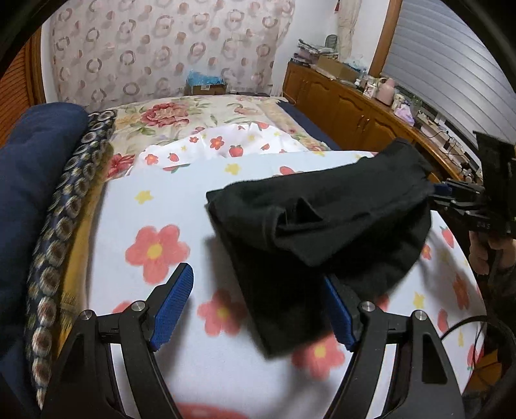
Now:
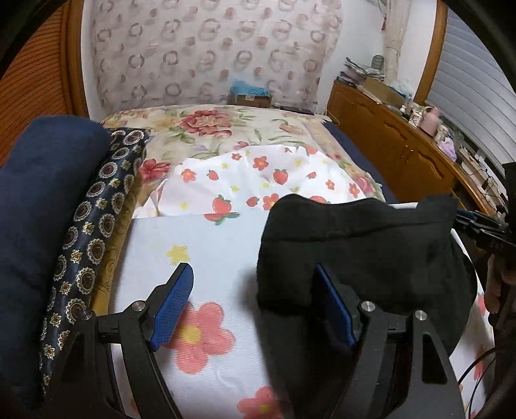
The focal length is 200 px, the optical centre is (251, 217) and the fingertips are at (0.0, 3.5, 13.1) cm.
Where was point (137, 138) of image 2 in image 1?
[108, 115]
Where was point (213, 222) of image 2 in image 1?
[168, 172]
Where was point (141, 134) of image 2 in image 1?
[110, 113]
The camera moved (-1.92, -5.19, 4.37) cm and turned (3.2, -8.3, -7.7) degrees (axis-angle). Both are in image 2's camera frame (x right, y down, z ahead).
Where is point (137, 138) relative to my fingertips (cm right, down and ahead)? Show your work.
Match in image 1: (108, 115)
Lens distortion: too large to triangulate
Estimated depth ~ 13.9 cm
Right of the camera ~ -9.6 cm
Down from the camera ~ -6.6 cm
Offset = (right, down, depth) - fingertips = (-9.6, -6.6, 13.9) - (0.0, 3.5, 13.1) = (-9.6, -10.1, 0.8) cm
Between the fingers? no
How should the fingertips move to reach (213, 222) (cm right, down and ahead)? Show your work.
Match in image 1: (168, 172)
Lens distortion: too large to triangulate
Estimated depth ~ 17.0 cm
Right of the camera = (x - centre x) * depth / focal length = (213 - 251) * 17.0 / 200 = -3.2 cm
Down from the camera = (y - centre y) * depth / focal length = (222 - 217) * 17.0 / 200 = 0.4 cm
Offset = (right, down, depth) - fingertips = (-3.2, 0.4, 17.0) - (0.0, 3.5, 13.1) = (-3.2, -3.1, 3.9) cm
Between the fingers? no
